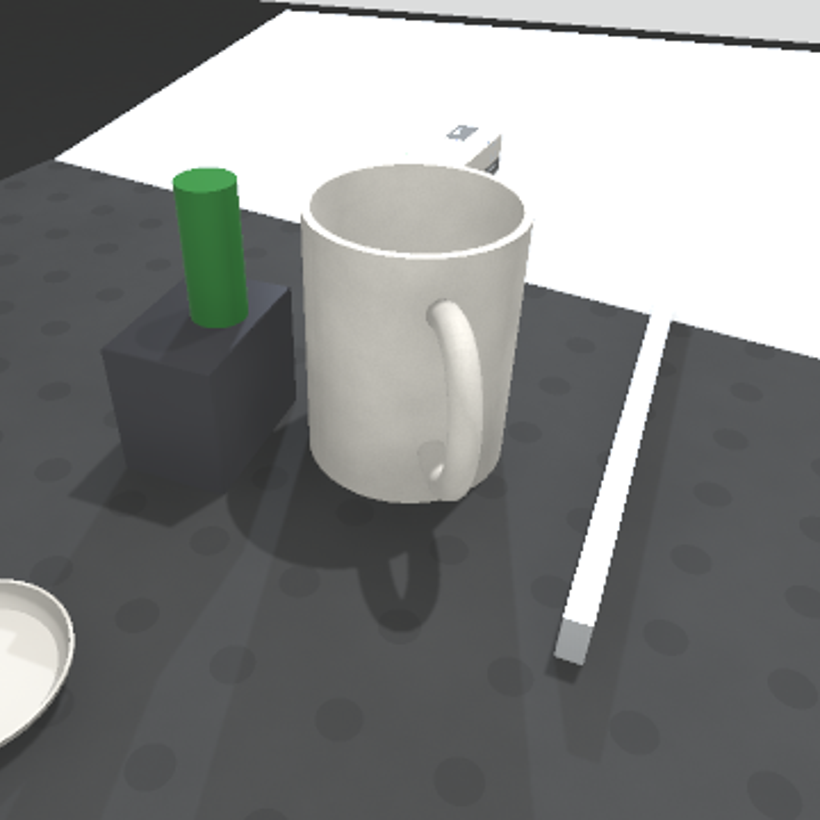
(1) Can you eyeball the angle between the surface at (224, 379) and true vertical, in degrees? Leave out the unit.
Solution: 1
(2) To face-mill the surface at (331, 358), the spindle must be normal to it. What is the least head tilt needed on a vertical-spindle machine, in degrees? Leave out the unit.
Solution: 90
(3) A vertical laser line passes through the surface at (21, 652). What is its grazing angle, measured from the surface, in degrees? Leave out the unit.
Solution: 90
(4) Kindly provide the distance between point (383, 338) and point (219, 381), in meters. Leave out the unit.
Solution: 0.06
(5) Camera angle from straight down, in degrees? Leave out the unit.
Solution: 52
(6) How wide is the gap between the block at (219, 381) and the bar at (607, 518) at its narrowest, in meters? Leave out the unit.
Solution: 0.12
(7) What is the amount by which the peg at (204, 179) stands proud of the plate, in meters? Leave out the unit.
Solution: 0.05
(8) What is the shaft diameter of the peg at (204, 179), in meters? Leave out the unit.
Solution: 0.02
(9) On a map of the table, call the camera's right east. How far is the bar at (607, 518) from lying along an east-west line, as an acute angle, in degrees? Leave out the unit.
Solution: 70
